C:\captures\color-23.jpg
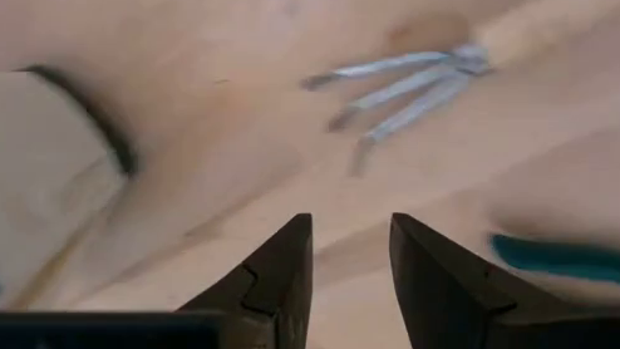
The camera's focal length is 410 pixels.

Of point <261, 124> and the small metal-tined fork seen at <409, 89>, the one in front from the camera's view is the small metal-tined fork seen at <409, 89>.
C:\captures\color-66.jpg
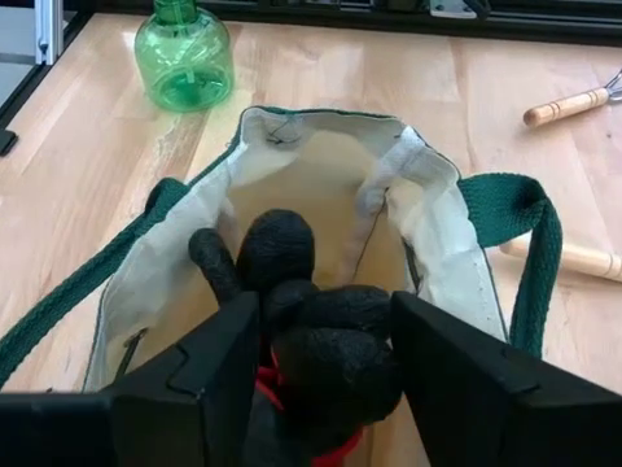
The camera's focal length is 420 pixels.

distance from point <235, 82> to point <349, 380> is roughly 38.4 centimetres
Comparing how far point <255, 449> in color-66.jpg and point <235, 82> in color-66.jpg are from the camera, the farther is point <235, 82> in color-66.jpg.
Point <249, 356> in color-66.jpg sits 8.7 centimetres from the camera.
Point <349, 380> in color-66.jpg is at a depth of 9.5 centimetres.
